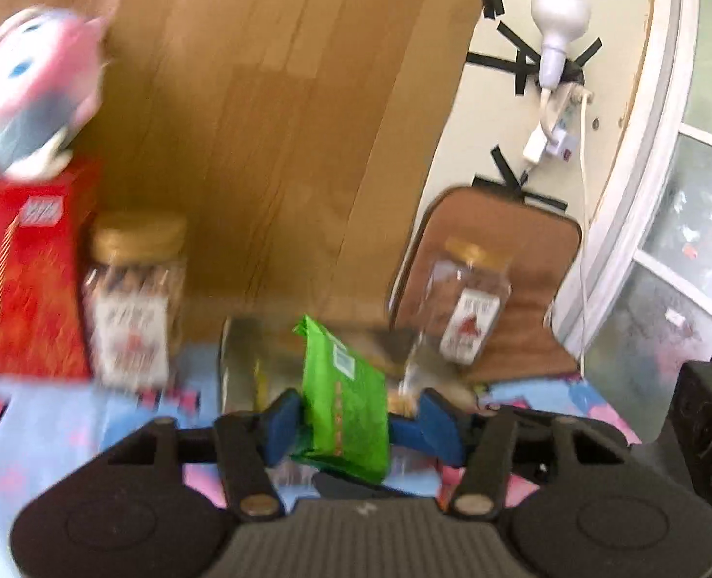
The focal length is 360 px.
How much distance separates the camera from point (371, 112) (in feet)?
1.249

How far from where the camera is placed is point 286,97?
1.129 feet

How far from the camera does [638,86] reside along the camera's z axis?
1.533 feet

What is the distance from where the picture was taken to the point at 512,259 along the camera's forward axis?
544mm

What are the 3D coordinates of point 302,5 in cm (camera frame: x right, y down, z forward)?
(-5.8, -29.9, 29.1)

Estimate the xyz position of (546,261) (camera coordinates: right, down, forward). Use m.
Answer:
(0.335, -0.053, 0.578)

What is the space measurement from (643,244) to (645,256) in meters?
0.029

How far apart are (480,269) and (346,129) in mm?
228

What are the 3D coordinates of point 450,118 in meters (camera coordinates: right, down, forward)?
(0.118, -0.220, 0.416)

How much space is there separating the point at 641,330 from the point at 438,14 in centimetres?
61.0

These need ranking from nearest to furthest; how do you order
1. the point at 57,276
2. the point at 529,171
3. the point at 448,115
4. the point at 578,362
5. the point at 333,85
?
the point at 57,276, the point at 333,85, the point at 448,115, the point at 529,171, the point at 578,362

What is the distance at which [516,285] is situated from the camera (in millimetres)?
579

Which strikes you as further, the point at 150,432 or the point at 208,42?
the point at 208,42

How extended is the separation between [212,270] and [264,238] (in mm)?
75

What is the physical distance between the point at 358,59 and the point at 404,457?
401 mm

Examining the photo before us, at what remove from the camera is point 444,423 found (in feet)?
0.343

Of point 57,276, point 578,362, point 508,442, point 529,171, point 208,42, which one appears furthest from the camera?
point 578,362

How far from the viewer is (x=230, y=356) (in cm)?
26.7

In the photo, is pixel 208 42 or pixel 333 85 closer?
pixel 208 42

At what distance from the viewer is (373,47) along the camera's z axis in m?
0.339

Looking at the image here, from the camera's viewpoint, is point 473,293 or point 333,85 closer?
point 333,85

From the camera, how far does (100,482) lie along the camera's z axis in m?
0.054

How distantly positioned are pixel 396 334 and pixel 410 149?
0.226m
